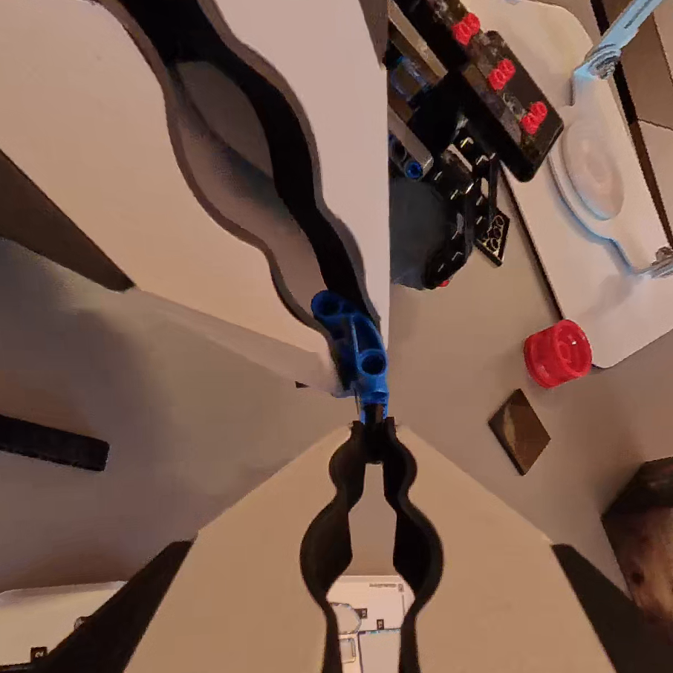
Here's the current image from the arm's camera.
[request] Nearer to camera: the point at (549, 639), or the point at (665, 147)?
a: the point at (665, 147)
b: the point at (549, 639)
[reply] b
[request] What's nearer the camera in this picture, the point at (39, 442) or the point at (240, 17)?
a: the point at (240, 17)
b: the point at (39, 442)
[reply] a
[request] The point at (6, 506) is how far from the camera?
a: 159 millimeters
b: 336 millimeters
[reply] a
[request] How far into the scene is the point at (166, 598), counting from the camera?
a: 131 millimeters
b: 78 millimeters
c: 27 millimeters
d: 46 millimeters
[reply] b
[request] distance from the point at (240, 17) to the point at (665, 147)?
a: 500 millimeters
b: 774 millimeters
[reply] a
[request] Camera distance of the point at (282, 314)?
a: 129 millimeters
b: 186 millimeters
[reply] a
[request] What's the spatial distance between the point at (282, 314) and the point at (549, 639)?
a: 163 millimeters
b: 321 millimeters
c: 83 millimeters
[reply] c
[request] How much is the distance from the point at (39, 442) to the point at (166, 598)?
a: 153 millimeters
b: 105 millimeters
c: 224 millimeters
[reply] b
